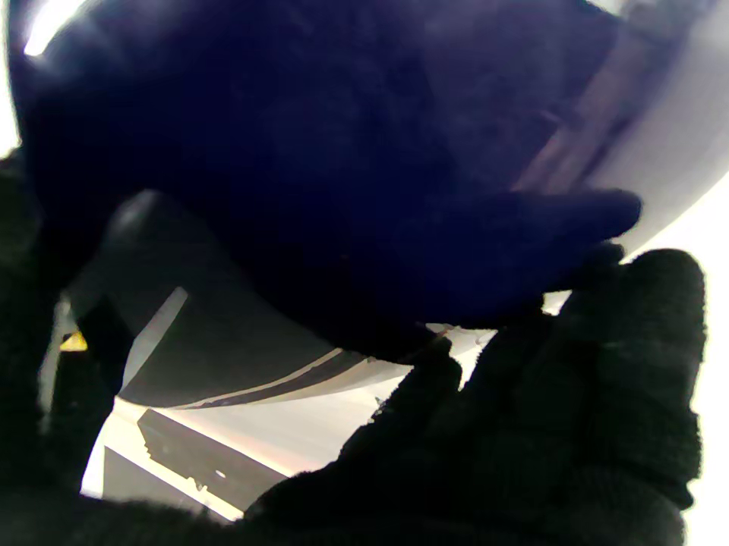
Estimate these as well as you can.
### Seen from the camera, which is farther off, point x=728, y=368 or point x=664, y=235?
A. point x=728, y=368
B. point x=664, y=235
A

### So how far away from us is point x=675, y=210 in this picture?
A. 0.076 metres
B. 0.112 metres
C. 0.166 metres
B

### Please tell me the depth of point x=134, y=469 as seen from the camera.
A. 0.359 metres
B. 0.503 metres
B

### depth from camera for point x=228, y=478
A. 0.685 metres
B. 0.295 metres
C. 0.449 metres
C

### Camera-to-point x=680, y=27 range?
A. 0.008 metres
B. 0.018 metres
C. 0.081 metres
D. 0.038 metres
C

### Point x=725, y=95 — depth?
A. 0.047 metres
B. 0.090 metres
B

